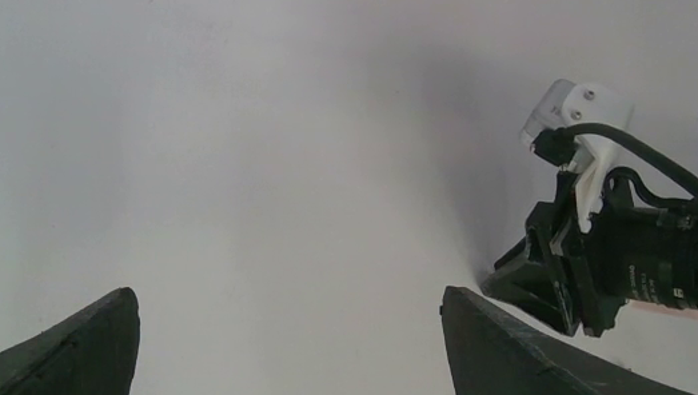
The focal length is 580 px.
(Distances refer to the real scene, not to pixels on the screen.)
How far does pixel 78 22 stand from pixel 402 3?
28.0 cm

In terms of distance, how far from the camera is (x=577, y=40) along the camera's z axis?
2.045 feet

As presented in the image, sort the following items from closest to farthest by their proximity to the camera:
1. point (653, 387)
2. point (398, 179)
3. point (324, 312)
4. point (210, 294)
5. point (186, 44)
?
point (653, 387), point (210, 294), point (324, 312), point (186, 44), point (398, 179)

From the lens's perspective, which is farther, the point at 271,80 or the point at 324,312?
the point at 271,80

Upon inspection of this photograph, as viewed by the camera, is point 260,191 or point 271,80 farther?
point 271,80

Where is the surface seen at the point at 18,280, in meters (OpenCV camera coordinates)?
(-0.195, 0.049, 0.319)

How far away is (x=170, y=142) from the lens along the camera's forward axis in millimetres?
392

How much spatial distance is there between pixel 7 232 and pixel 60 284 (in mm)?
45

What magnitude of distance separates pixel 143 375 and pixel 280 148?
0.19m

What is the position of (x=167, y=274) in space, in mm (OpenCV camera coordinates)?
(-117, 49, 359)

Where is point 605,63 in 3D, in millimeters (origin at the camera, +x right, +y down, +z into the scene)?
(264, -138, 630)

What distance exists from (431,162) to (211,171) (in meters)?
0.18

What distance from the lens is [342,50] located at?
0.49 metres

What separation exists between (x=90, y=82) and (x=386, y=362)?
0.28 meters

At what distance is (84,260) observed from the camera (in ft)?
1.11

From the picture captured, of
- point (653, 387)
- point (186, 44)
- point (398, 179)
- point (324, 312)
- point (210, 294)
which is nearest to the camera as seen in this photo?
point (653, 387)

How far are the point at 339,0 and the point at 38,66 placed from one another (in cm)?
25.2

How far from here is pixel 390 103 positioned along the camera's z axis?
1.598 feet

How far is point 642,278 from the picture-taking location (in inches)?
13.45

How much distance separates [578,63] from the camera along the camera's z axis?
2.006 feet

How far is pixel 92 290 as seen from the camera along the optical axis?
33.5 centimetres

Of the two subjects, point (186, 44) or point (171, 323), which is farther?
point (186, 44)

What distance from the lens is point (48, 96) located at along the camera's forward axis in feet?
1.20
